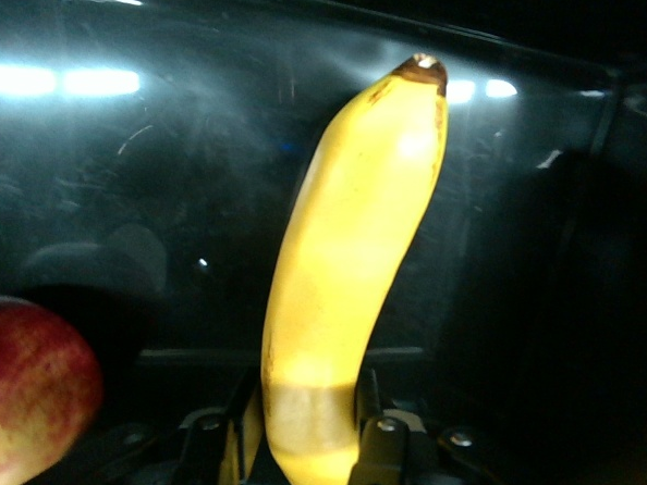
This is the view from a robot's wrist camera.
Prompt: closer to camera: the glossy box floor located at 148,177 or point 379,287?
Response: point 379,287

Prompt: Checking: how far is point 312,324 from my camera right now in cm? Just the number.
Response: 12.5

Prompt: From this vantage point, how far off is the banana located at 354,253 in cm? Just the number.
Response: 11.7

Prompt: Depth of point 398,19 from the viewer in cm? Just the number.
Response: 15.6

Prompt: Of point 363,269 and point 516,207, which is a longer way from the camera?
Response: point 516,207

Prompt: Please tell me the depth of point 577,110 as seen from the camera. [cm] Just the number.
Response: 16.8

Prompt: What distance is point 624,439 from the camera at in cm? Just the number.
Response: 14.6

